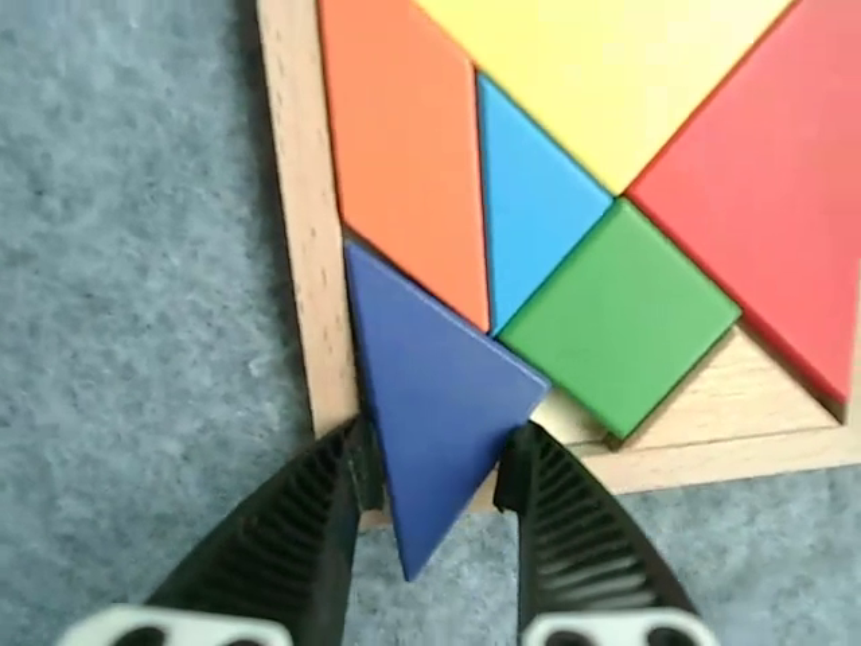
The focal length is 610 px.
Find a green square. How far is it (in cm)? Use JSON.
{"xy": [626, 315], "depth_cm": 11.6}
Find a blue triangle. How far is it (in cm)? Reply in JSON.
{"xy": [545, 202], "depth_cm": 10.9}
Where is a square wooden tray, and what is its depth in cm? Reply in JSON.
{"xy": [743, 420], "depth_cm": 12.6}
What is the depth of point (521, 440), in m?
0.110
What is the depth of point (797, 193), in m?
0.114
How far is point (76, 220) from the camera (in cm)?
11.0
